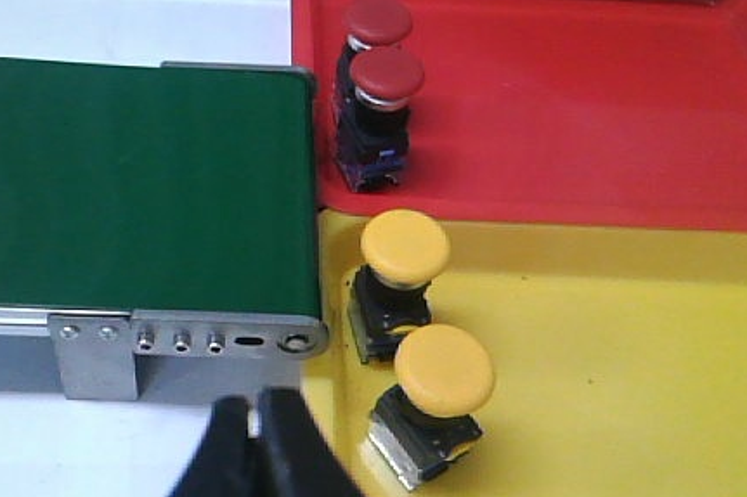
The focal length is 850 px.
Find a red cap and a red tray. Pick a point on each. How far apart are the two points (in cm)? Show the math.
Red cap: pixel (375, 21), depth ≈ 44.7 cm
Red tray: pixel (614, 83), depth ≈ 53.9 cm
Offset in the image plane ≈ 16.4 cm
Depth offset = 53.9 − 44.7 = 9.2 cm
Distance = √(offset in the image plane² + depth offset²) = √(16.4² + 9.2²) = 18.8 cm
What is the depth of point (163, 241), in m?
0.36
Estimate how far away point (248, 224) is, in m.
0.37
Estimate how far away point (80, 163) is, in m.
0.39
